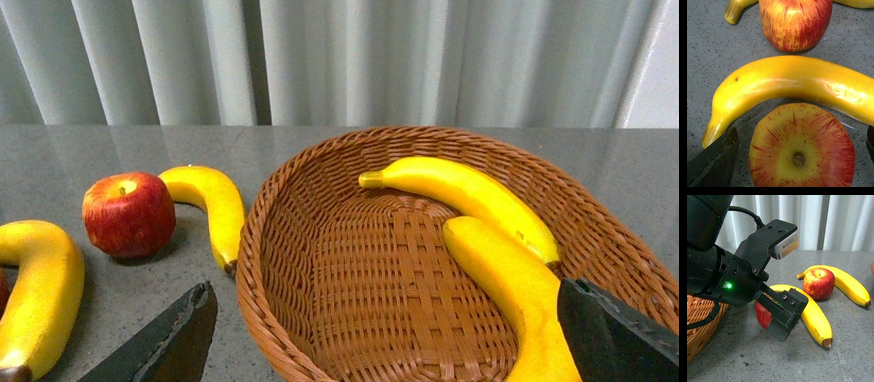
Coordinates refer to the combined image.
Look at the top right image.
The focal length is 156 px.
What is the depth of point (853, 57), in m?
0.175
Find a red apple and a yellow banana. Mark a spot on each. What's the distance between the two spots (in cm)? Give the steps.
Red apple: pixel (802, 150), depth ≈ 9.0 cm
Yellow banana: pixel (808, 83), depth ≈ 13.1 cm
Difference across the image ≈ 4.3 cm
Depth difference = 13.1 - 9.0 = 4.1 cm
Straight-line distance = √(difference across the image² + depth difference²) = √(4.3² + 4.1²) = 5.9 cm
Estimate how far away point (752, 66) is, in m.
0.140
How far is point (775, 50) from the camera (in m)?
0.185
